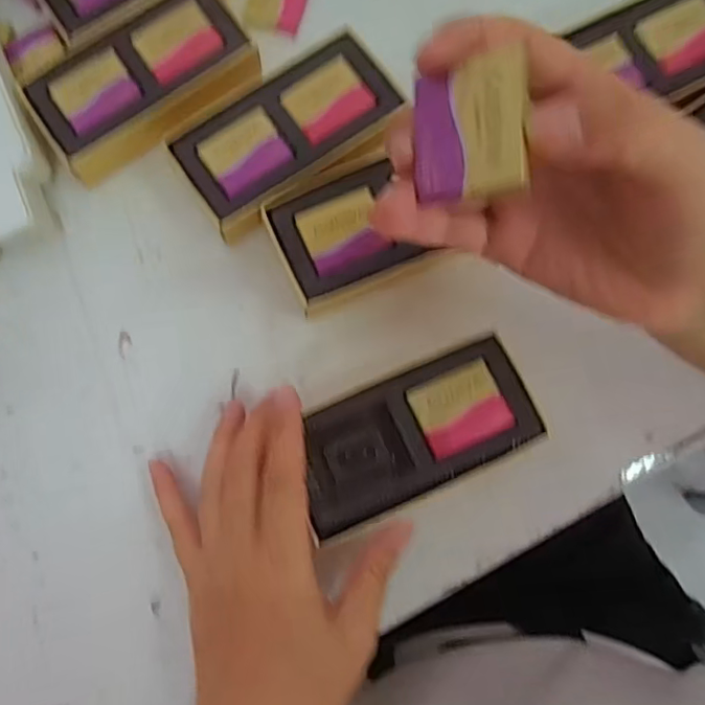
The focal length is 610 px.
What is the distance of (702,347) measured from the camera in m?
0.230

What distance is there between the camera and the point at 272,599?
240mm

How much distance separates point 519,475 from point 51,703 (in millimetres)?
248

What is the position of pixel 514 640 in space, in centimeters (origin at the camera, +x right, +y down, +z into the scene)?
(9.7, 17.6, 39.0)

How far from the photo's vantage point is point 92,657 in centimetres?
28.7

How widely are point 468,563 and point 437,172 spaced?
201 millimetres

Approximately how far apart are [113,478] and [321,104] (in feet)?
0.702

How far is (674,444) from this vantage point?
315mm

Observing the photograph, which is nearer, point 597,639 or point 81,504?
point 81,504

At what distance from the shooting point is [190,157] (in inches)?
11.44

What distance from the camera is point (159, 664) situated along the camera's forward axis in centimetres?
28.5

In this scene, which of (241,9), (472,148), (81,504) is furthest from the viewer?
(241,9)

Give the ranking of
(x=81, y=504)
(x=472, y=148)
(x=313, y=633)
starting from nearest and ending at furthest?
(x=472, y=148) → (x=313, y=633) → (x=81, y=504)

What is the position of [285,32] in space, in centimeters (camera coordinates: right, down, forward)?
(-3.9, -18.0, 33.3)

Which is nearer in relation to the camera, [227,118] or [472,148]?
[472,148]

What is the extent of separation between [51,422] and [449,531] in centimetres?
20.4

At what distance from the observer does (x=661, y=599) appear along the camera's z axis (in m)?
0.462

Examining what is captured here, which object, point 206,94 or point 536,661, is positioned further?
point 536,661

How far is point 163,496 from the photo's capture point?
28.3cm

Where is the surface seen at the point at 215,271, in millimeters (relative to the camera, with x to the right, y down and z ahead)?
(-72, -43, 312)

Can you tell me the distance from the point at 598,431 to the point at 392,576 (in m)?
0.124

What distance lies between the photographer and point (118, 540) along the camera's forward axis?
0.294 m
